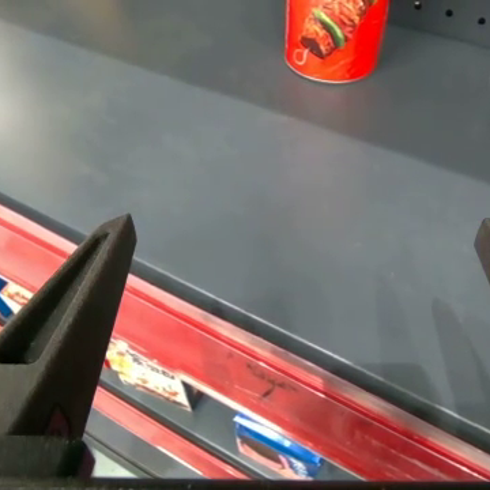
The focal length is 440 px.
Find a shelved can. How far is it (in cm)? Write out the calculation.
Pixel: (335, 27)
Opposite edges: (286, 41), (380, 41)
Size in pixels = 380 - 286 = 94 px
Physical size: about 6.5 cm
Distance = focal length * physical size / size in pixels = 440 * 6.5 / 94 = 30.4 cm
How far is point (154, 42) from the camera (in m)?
0.347
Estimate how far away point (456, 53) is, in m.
0.331
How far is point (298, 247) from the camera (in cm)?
23.2
